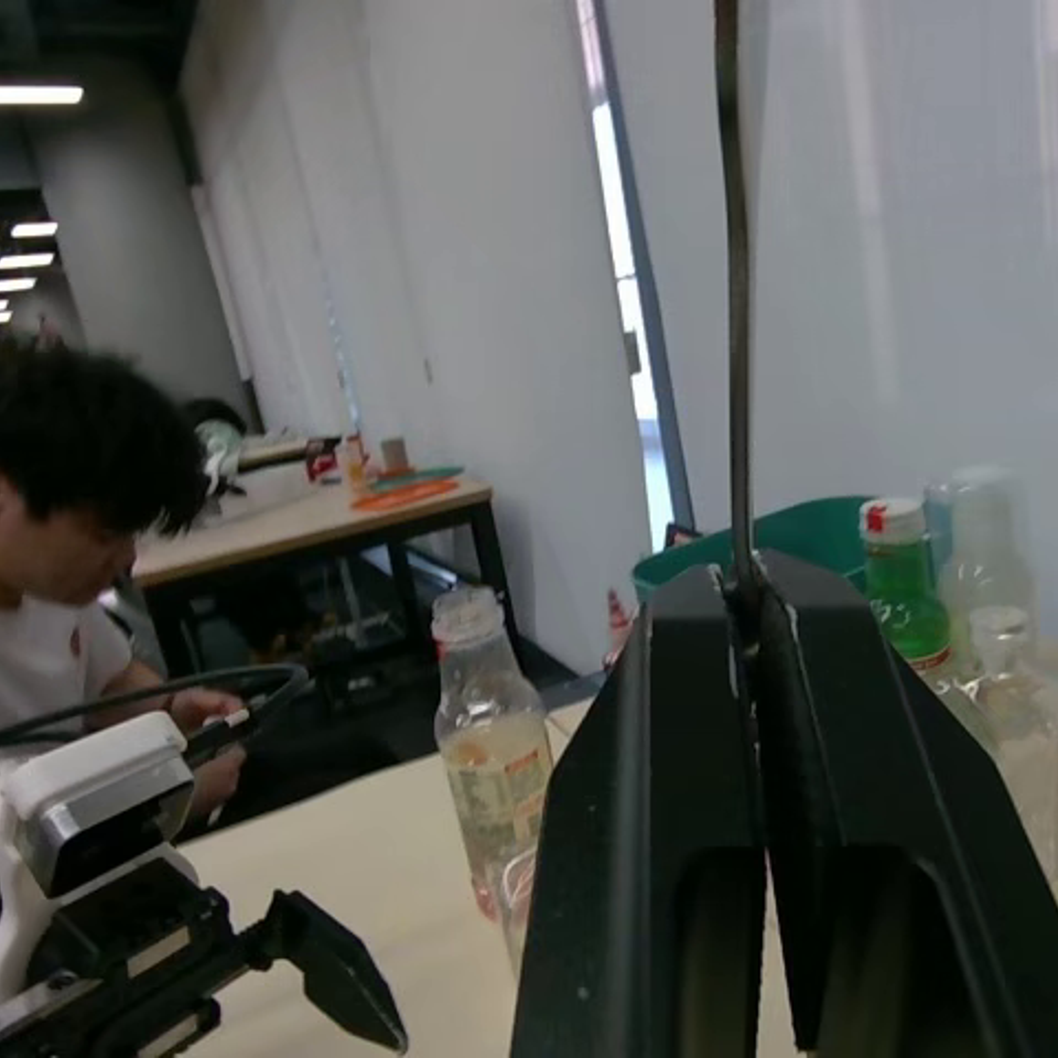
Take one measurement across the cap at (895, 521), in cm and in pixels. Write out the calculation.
True size ~ 3.8 cm
Opposite edges: (860, 521), (924, 521)
Size in pixels = 924 - 860 = 64 px
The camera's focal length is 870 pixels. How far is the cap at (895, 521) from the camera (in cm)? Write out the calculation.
Distance = focal length * true size / size in pixels = 870 * 3.8 / 64 = 51.7 cm
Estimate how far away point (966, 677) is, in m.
0.46
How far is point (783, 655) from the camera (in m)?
0.07
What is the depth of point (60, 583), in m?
0.86
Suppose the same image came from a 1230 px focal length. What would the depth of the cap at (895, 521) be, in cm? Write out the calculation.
Distance = focal length * true size / size in pixels = 1230 * 3.8 / 64 = 73.0 cm
